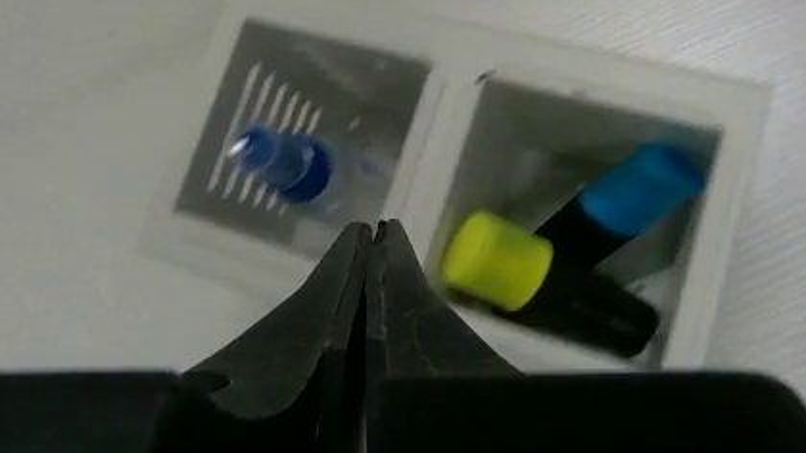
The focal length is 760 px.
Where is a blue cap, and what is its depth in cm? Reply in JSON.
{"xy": [657, 177], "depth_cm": 24.6}
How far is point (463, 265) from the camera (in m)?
0.237
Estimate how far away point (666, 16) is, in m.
0.357
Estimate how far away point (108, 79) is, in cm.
44.1
